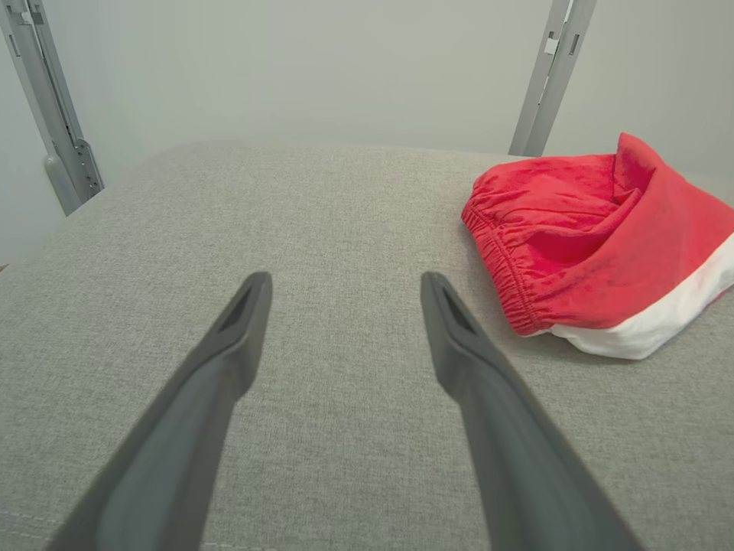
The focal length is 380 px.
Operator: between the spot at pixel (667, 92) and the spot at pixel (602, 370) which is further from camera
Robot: spot at pixel (667, 92)
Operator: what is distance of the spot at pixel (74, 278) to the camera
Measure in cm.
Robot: 25.3
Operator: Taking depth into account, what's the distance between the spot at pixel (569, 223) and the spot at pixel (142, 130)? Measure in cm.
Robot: 87.5
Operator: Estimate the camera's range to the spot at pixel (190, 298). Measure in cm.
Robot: 24.3
